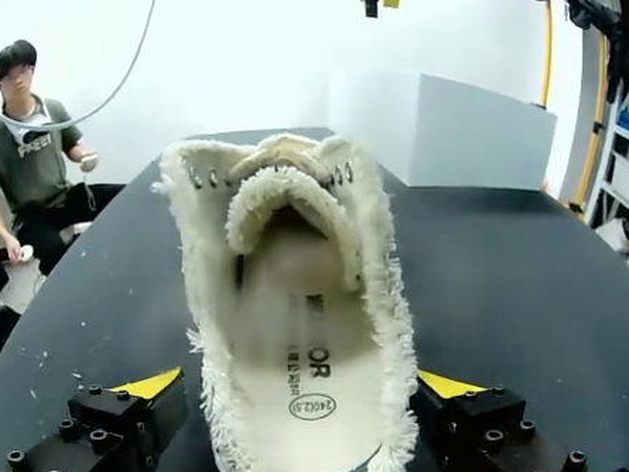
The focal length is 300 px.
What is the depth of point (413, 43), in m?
1.113
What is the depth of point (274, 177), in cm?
11.4
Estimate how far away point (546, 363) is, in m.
0.132
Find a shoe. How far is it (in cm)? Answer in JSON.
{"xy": [265, 195], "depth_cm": 11.5}
